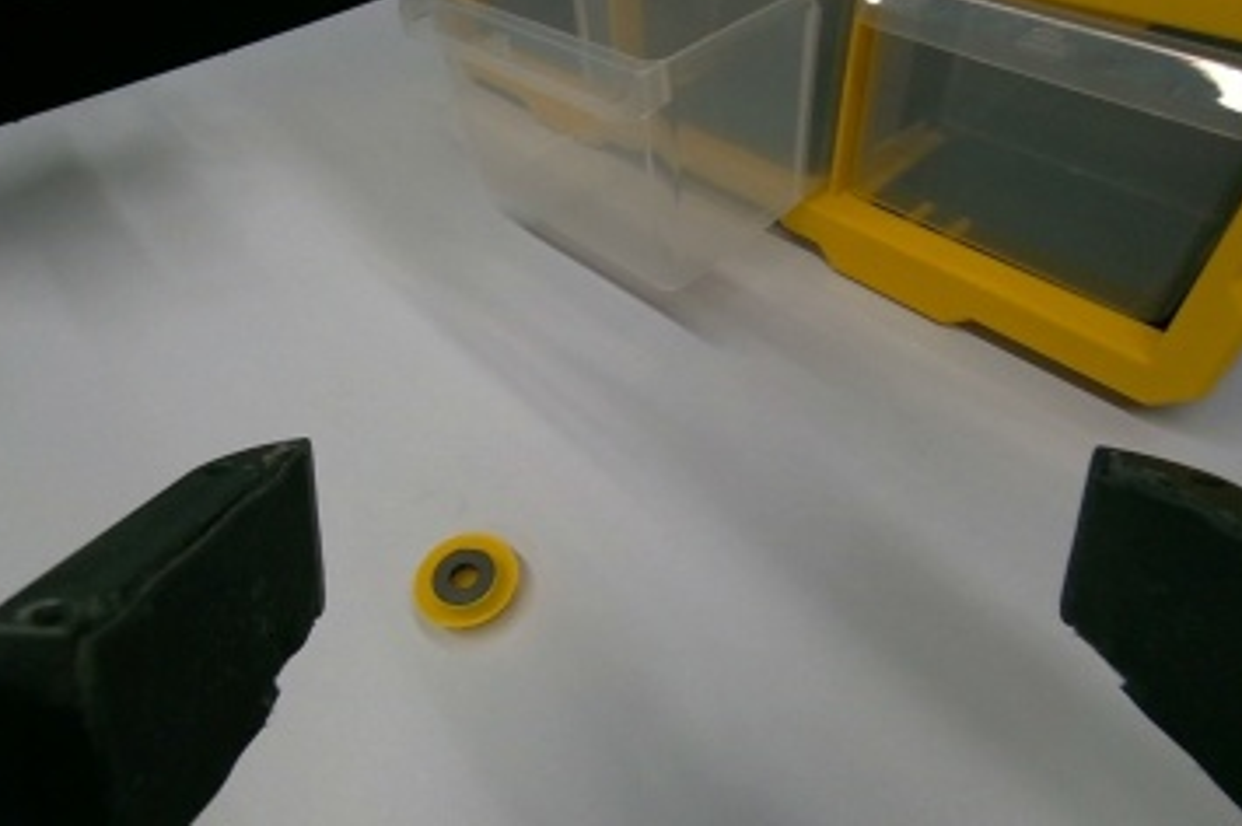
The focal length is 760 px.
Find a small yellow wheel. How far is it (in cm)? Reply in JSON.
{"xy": [470, 568], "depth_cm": 22.0}
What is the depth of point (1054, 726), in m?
0.177
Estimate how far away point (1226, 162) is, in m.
0.191
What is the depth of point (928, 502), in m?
0.221
